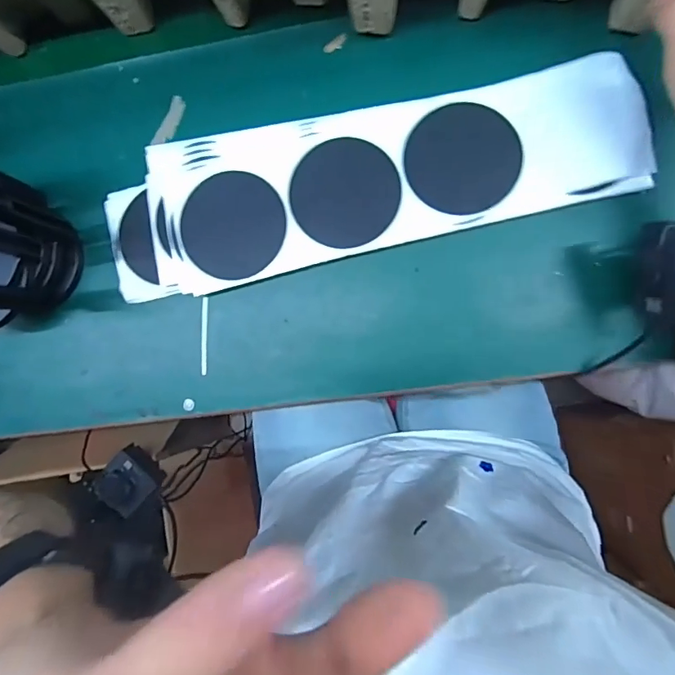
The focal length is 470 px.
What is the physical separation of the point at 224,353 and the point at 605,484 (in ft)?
2.985

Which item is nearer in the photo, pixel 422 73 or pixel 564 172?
pixel 564 172

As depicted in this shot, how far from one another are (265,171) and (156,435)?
567 mm

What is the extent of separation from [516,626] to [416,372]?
0.213 m

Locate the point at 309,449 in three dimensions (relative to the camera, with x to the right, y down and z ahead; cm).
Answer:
(-3.8, 12.7, 56.2)

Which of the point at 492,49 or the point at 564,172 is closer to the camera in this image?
the point at 564,172

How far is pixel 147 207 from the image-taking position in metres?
0.401

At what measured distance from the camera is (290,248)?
1.289 feet

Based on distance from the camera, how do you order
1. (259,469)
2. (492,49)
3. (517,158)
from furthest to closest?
1. (259,469)
2. (492,49)
3. (517,158)

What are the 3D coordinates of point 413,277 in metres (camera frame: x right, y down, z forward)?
(0.063, -0.055, 0.412)

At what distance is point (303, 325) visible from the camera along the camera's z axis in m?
0.404

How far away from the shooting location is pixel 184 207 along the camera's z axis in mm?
395

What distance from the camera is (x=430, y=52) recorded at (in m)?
0.436

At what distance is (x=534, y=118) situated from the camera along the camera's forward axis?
1.256 feet

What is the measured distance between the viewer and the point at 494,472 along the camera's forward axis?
0.479 m

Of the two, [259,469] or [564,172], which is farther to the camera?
[259,469]

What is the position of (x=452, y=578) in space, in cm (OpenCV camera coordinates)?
(6.2, 13.3, 28.8)

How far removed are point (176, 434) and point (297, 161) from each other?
712mm

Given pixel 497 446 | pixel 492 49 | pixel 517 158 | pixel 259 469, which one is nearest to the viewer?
pixel 517 158

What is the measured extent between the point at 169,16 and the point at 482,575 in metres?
0.541

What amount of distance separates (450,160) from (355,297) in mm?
139

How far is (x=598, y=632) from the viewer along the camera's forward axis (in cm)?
24.2

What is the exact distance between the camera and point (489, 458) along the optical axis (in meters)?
0.510
